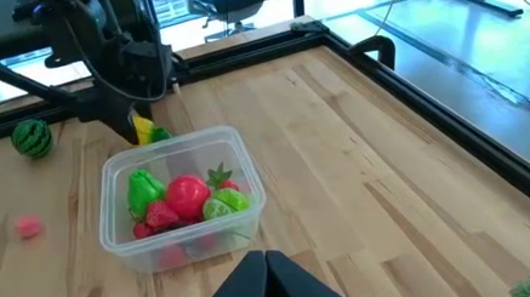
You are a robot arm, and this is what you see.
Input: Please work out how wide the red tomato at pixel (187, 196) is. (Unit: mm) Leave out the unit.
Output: 47
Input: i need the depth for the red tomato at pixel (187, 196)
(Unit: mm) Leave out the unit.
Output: 439
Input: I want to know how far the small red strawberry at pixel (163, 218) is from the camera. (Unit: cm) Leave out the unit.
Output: 44.1
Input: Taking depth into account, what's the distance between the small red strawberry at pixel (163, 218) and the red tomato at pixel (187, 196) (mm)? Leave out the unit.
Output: 37
